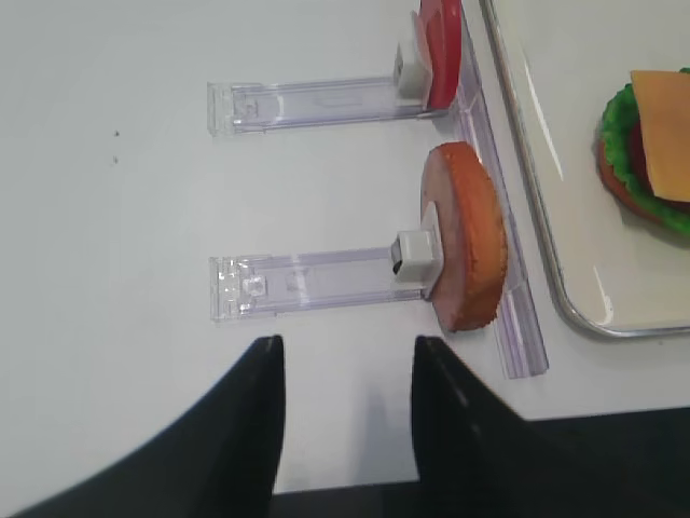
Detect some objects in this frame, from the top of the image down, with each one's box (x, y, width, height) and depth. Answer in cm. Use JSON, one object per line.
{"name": "white tray", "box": [485, 0, 205, 337], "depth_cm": 32.2}
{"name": "clear acrylic rack", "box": [208, 21, 341, 358], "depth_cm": 31.2}

